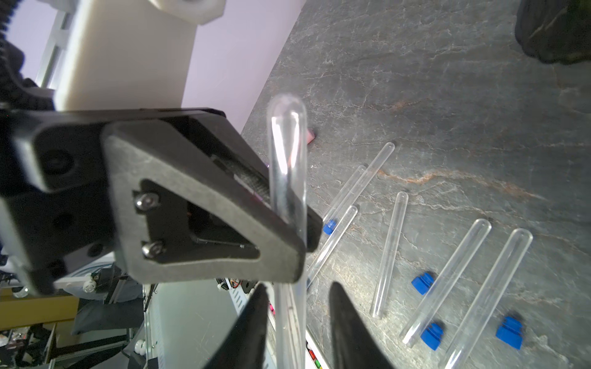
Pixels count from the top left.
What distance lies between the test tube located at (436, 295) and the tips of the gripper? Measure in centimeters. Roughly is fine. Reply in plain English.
Right now, the test tube located at (436, 295) is 21 centimeters from the gripper tips.
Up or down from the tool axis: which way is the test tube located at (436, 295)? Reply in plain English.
In the gripper frame, pointing straight at the test tube located at (436, 295) requires the gripper to move down.
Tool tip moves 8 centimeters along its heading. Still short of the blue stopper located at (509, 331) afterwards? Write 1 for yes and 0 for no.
0
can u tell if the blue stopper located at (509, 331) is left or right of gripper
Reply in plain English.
Relative to the end effector, the blue stopper located at (509, 331) falls on the right.
